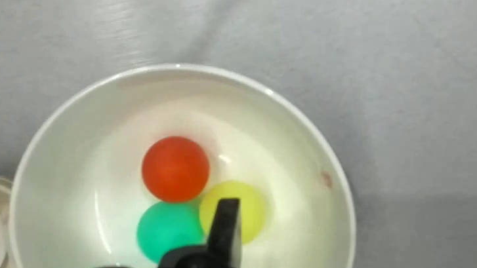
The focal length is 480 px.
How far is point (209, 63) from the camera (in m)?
0.30
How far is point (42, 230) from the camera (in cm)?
26.7
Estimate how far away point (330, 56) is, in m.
0.30
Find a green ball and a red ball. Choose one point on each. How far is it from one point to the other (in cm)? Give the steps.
Green ball: pixel (170, 230), depth: about 28.6 cm
Red ball: pixel (176, 163), depth: about 28.2 cm
Gap in the image plane: about 4.1 cm
Depth gap = 28.6 - 28.2 = 0.4 cm
Distance = sqrt(gap in the image plane^2 + depth gap^2) = sqrt(4.1^2 + 0.4^2) = 4.1 cm
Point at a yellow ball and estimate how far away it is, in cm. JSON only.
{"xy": [251, 225], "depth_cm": 29.0}
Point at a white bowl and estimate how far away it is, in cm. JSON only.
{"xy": [82, 199], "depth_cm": 29.4}
